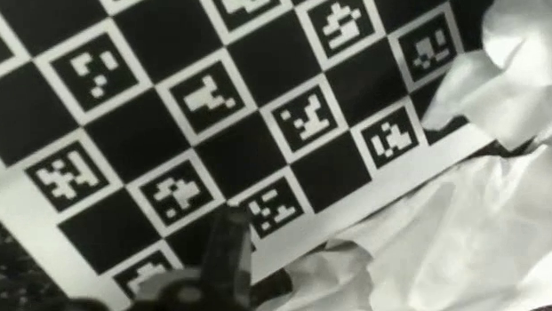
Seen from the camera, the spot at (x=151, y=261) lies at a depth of 19.8 centimetres.
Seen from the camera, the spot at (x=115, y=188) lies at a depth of 18.1 centimetres.
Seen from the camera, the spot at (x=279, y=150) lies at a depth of 18.8 centimetres.
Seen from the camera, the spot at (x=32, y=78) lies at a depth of 15.8 centimetres.
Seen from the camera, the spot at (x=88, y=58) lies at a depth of 15.8 centimetres.
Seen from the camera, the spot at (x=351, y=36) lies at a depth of 17.5 centimetres.
